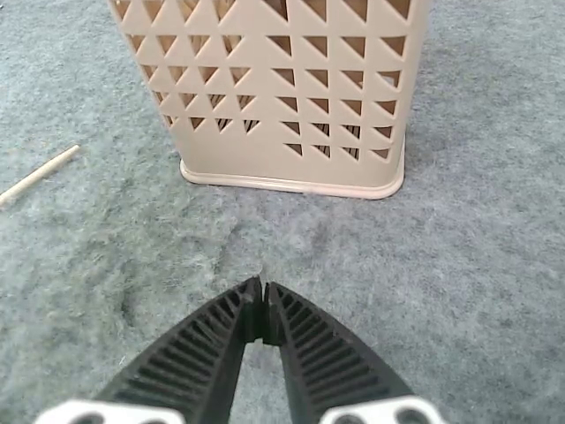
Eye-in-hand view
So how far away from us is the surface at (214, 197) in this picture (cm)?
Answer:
24.5 centimeters
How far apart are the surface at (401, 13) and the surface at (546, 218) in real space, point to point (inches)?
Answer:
5.5 inches
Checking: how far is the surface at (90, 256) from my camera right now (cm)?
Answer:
22.7 centimeters
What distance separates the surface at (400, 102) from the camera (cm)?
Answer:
18.2 centimeters
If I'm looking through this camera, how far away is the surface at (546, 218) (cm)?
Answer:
21.5 centimeters
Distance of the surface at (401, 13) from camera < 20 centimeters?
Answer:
yes
